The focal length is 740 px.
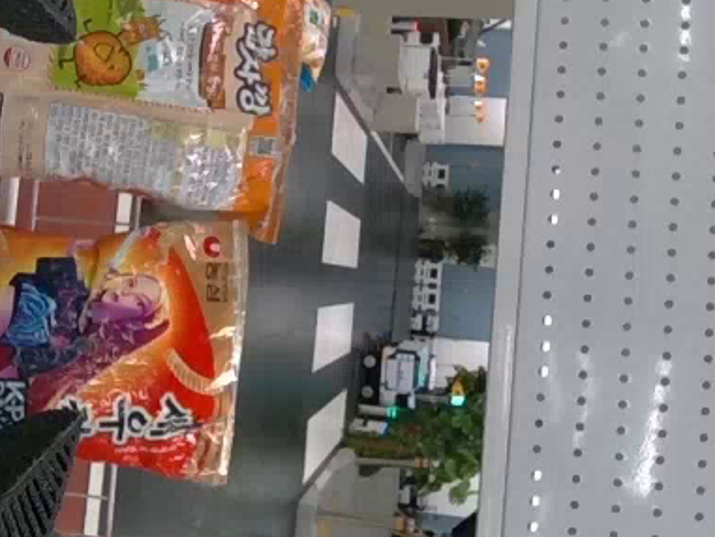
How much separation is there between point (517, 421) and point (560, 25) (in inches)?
9.82

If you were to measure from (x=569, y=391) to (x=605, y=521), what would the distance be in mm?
78

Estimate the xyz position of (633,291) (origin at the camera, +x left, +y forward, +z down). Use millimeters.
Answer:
(-168, 449, 14)

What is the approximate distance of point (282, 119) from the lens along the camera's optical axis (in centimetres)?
46.9

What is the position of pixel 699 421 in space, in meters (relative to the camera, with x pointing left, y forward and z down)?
(-0.203, 0.441, 0.091)

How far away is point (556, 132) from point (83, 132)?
287 millimetres

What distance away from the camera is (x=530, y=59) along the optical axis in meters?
0.46

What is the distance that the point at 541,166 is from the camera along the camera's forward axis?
45.9 cm

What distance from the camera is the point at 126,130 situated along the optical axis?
1.436 ft

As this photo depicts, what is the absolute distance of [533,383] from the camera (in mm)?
456

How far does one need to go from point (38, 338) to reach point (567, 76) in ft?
1.15

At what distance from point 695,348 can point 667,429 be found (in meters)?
0.05

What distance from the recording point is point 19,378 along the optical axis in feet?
1.35

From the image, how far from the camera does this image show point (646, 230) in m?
0.45

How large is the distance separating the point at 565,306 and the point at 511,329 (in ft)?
0.12

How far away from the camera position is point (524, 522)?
452 millimetres

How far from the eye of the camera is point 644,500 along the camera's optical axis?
443 mm

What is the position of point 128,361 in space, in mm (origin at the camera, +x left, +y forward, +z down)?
(131, 431, 53)
